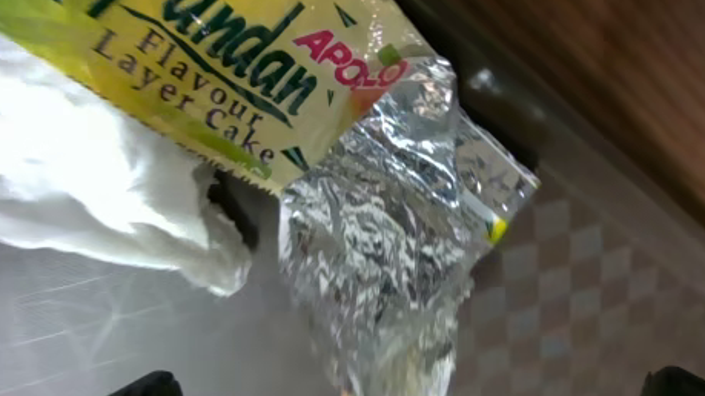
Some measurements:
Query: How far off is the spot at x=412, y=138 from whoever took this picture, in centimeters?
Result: Approx. 12.8 cm
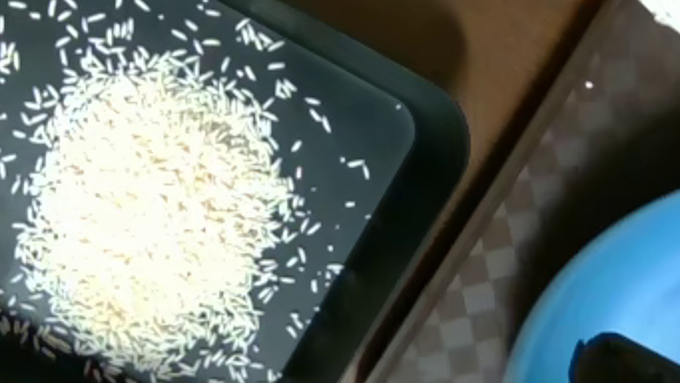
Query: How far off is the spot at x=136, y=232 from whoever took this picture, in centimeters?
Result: Approx. 26.1 cm
